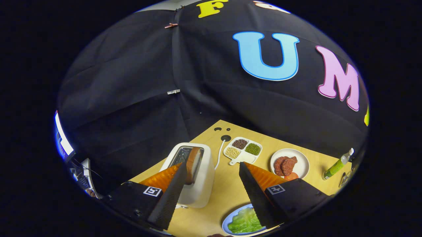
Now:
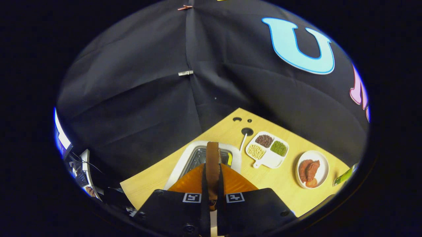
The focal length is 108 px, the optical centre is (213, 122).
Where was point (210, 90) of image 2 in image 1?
[195, 105]
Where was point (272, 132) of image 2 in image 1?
[247, 137]
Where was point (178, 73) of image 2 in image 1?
[167, 92]
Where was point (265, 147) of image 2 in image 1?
[240, 148]
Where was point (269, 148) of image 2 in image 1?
[244, 150]
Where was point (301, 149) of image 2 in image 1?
[276, 148]
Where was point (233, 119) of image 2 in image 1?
[214, 129]
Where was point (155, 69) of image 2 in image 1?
[148, 89]
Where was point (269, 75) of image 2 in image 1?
[241, 89]
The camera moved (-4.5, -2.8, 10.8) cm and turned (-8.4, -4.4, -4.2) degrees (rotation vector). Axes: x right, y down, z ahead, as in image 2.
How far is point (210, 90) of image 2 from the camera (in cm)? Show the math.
Match in image 1: (195, 105)
Lens distortion: too large to triangulate
Depth by eye ~ 71.4 cm
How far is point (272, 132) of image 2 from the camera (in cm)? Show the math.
Match in image 1: (247, 137)
Lens distortion: too large to triangulate
Depth by eye ~ 43.0 cm
